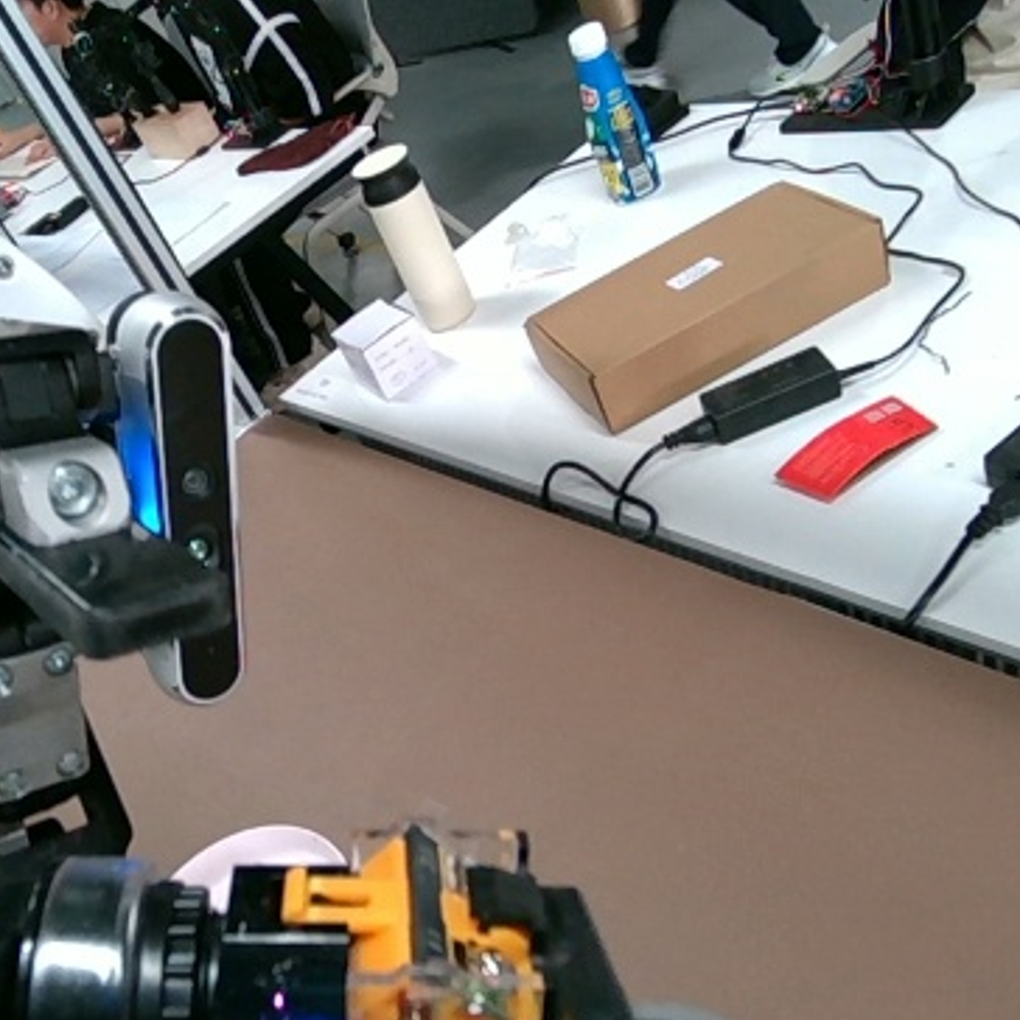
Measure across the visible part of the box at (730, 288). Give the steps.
Physical span ≈ 30.8 cm
Opposite edges: (561, 382), (868, 213)
Span in pixels = √((868 − 561)² + (382 − 213)²) = 350 px
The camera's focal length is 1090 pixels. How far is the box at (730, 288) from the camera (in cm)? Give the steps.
Depth = focal length × physical span / span in pixels = 1090 × 30.8 / 350 = 95.9 cm
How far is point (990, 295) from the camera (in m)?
0.908
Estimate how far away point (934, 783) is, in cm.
61.7
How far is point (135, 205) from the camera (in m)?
1.191
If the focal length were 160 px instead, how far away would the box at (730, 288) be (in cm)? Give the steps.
Depth = focal length × physical span / span in pixels = 160 × 30.8 / 350 = 14.1 cm
